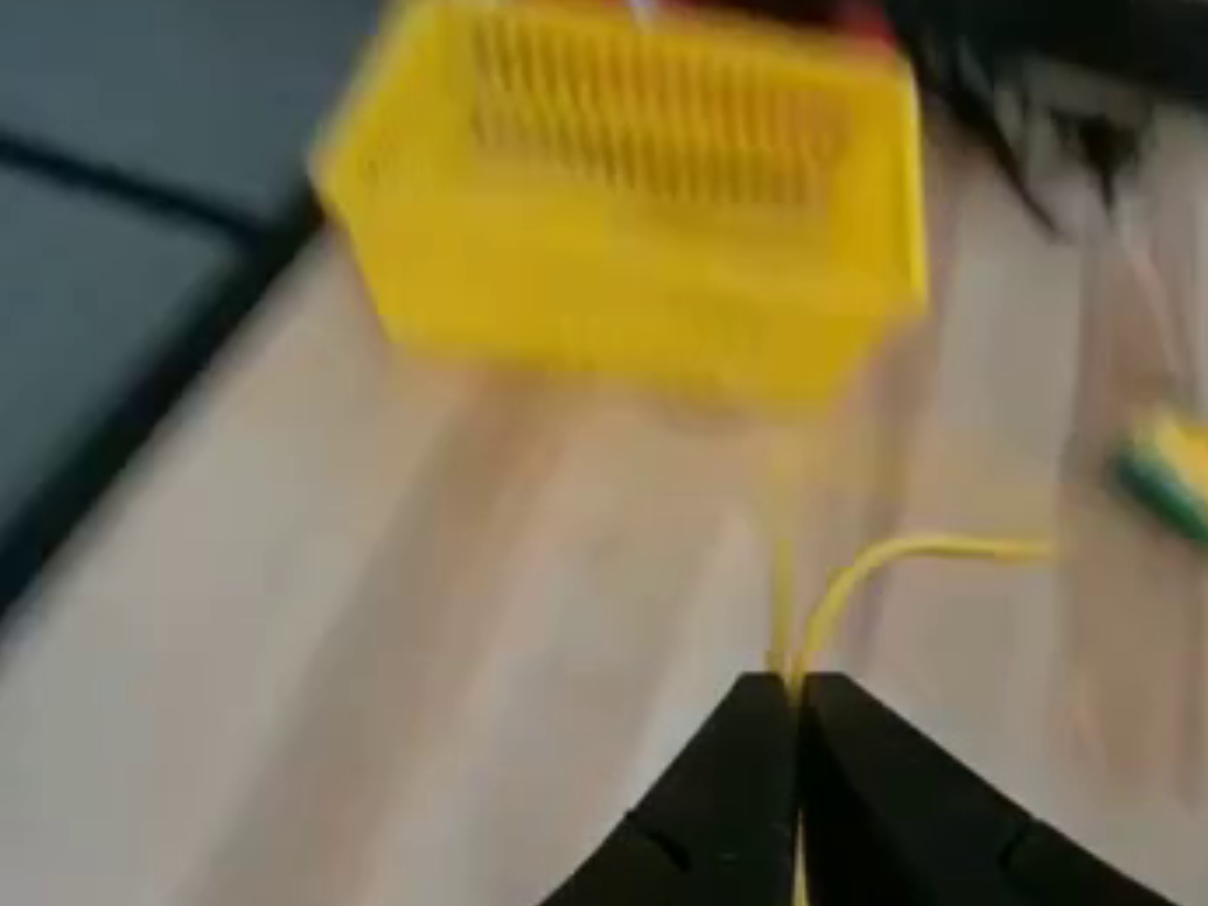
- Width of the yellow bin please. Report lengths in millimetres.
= 157
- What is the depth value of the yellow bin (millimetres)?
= 378
